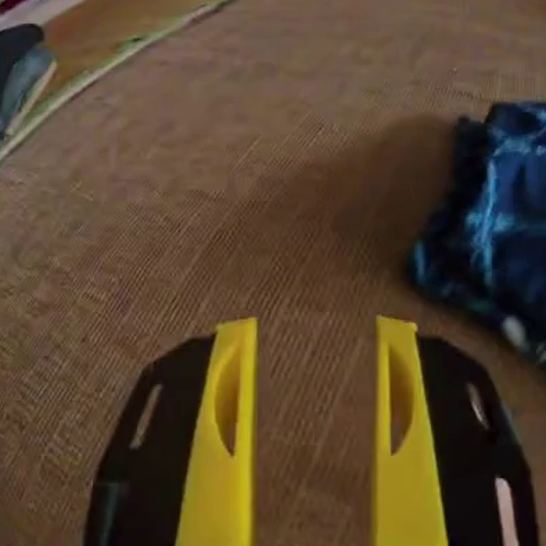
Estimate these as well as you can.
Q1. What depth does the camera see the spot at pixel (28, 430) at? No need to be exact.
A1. approx. 32 centimeters

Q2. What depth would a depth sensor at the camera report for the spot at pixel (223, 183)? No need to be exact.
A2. approx. 48 centimeters

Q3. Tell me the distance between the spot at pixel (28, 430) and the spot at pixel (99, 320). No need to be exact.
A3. approx. 13 centimeters

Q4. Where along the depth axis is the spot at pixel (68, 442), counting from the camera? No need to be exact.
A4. approx. 31 centimeters

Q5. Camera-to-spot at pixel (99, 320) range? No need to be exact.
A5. approx. 38 centimeters

